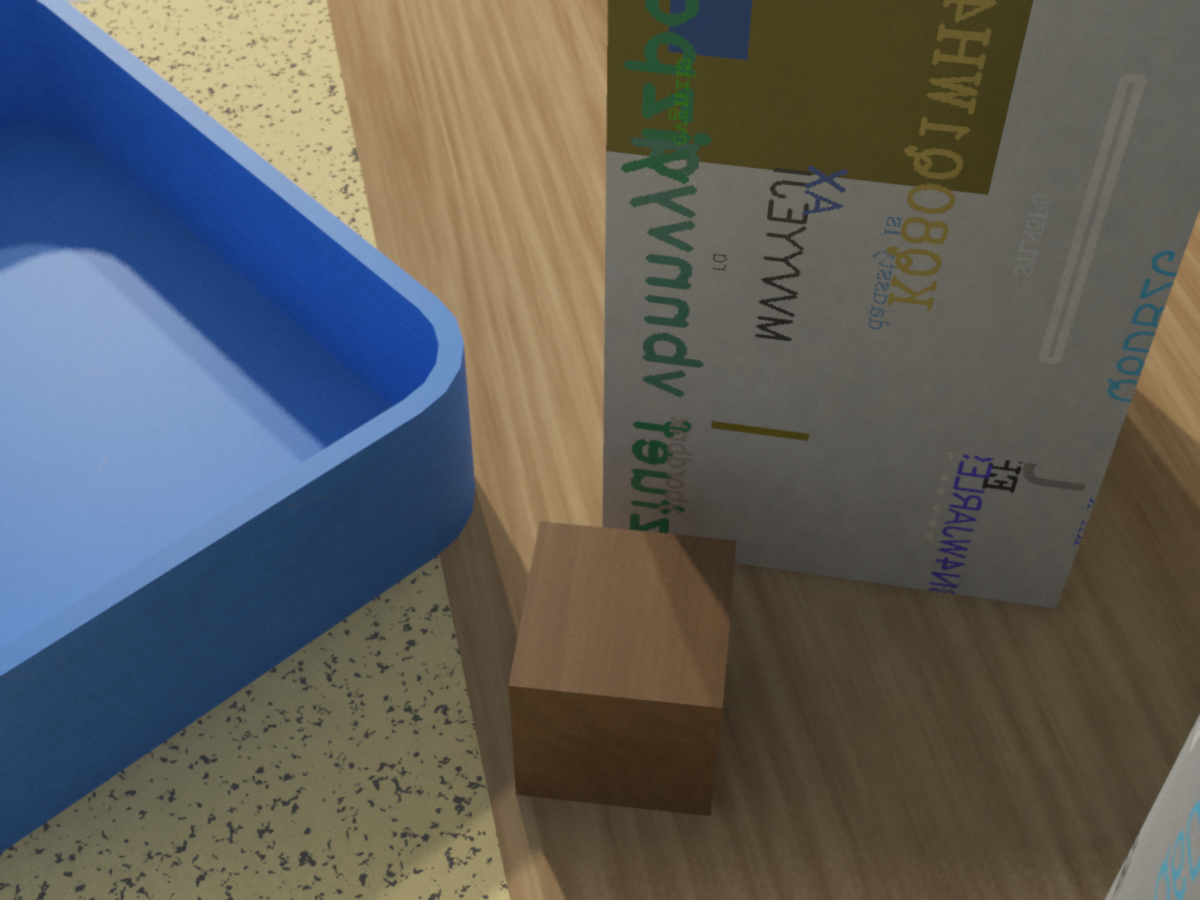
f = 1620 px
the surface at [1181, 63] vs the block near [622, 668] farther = The block near [622, 668]
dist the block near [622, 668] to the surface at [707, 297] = 5.2 centimeters
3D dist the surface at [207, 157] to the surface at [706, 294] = 11.3 centimeters
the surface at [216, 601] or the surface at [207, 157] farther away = The surface at [207, 157]
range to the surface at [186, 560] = 22.3 centimeters
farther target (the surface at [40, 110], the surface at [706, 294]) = The surface at [40, 110]
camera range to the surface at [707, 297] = 22.4 centimeters
